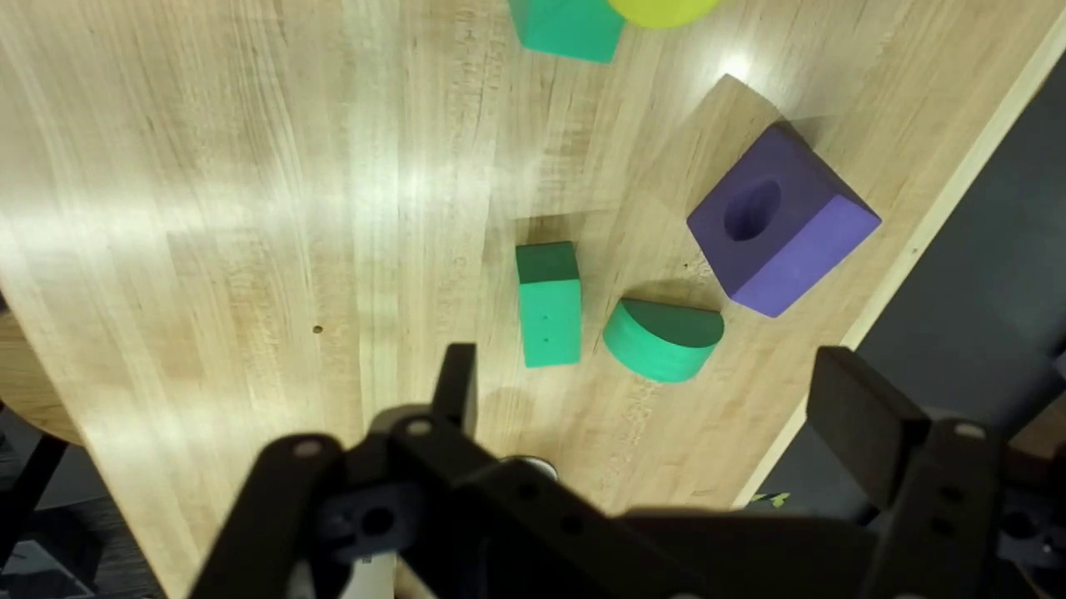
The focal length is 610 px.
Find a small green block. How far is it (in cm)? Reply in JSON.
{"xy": [568, 27], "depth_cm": 22.6}
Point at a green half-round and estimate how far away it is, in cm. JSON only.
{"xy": [660, 335], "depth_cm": 40.3}
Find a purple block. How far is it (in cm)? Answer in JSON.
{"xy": [783, 219], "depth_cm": 31.6}
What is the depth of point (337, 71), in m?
0.300
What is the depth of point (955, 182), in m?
0.395
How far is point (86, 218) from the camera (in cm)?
33.6
